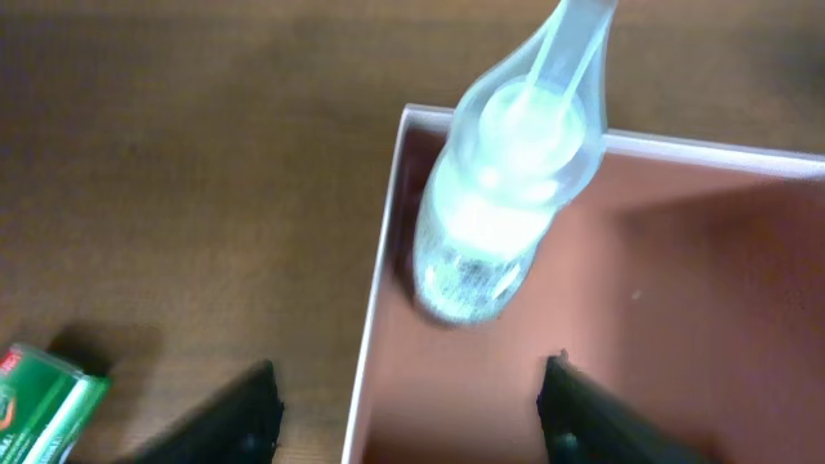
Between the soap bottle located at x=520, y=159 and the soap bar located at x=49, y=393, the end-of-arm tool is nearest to the soap bottle.
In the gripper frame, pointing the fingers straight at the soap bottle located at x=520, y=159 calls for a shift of 1.0 inches to the right and 1.8 inches up.
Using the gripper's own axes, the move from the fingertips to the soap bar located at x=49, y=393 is 7.2 inches to the left, 3.6 inches down and 3.1 inches forward.
